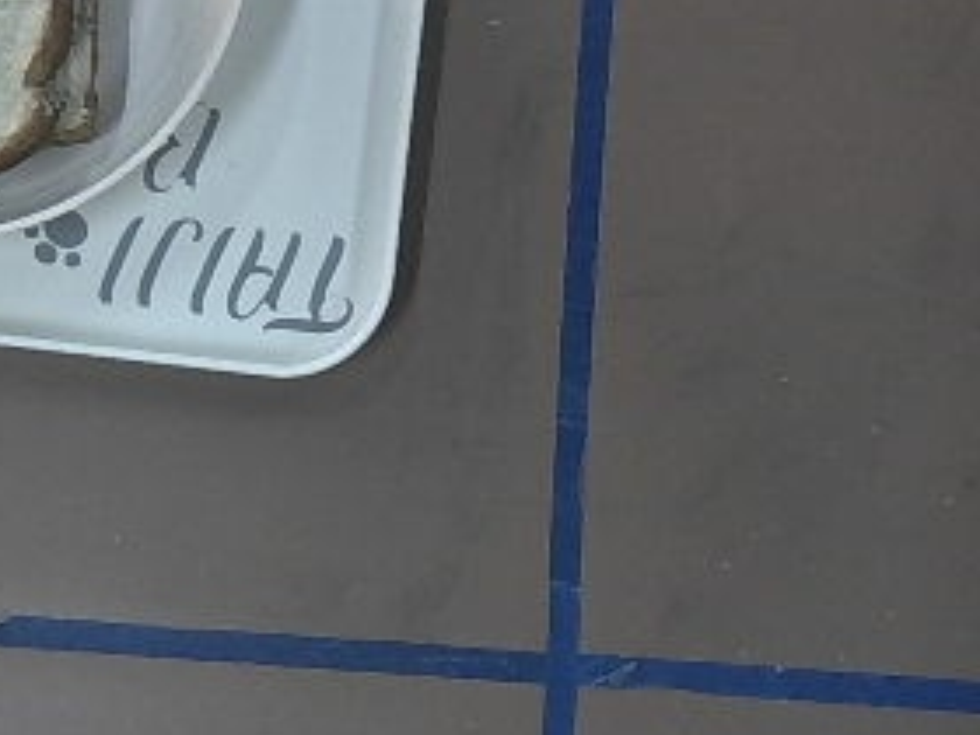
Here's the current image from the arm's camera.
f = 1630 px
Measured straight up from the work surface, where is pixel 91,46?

1.6 centimetres

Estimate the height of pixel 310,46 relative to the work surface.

0.0 centimetres

